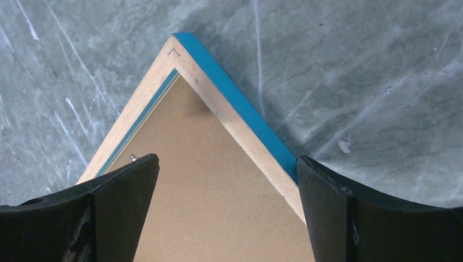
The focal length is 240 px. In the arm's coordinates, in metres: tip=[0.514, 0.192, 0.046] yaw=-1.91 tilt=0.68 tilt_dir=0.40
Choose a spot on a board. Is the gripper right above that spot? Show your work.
Board: at (222, 218)
Going straight down, the gripper lands at: (239, 149)
Error right in the image ≈ -0.021 m
Error up in the image ≈ -0.076 m
Image right, in the arm's axes = (cos(yaw), sin(yaw)) = (cos(-1.91), sin(-1.91)) = (-0.333, -0.943)
Image up, in the arm's axes = (-sin(yaw), cos(yaw)) = (0.943, -0.333)
Move = error right × image right + error up × image up = -0.021 × (-0.333, -0.943) + (-0.076) × (0.943, -0.333) = (-0.065, 0.045) m
New position = tip + move = (0.514, 0.192) + (-0.065, 0.045) = (0.449, 0.237) m
Distance to move = √((-0.065)² + 0.045²) = 0.079 m
Lined up (within 0.02 m)? 0.079 ≥ 0.02, so no
